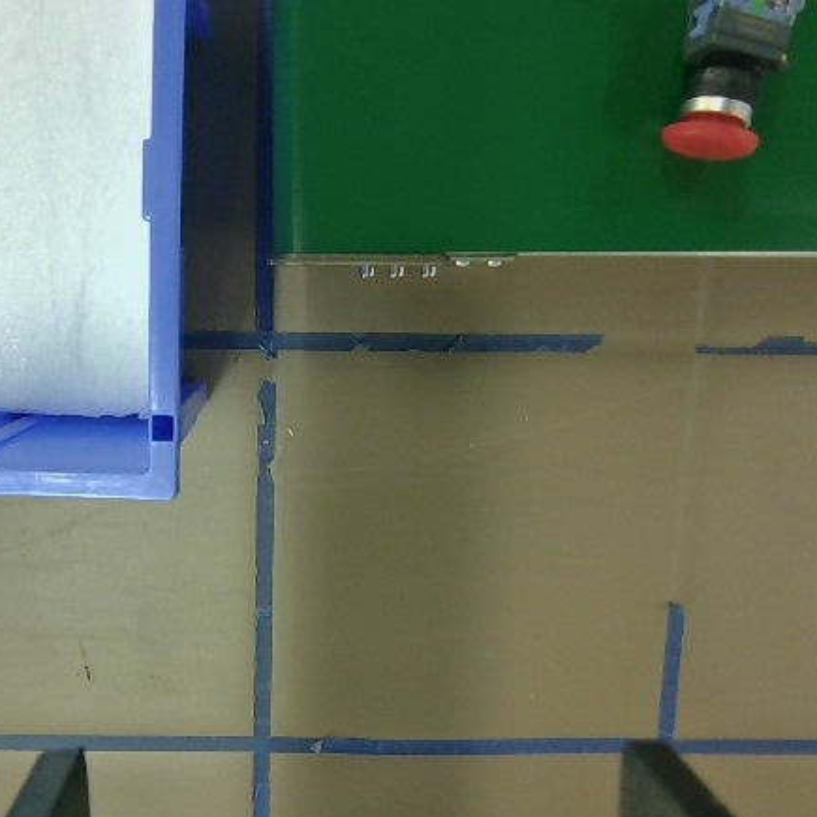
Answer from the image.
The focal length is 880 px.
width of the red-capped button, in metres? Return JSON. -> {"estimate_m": 0.020}
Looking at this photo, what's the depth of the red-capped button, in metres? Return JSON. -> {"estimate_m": 0.383}
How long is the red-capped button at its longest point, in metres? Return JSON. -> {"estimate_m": 0.040}
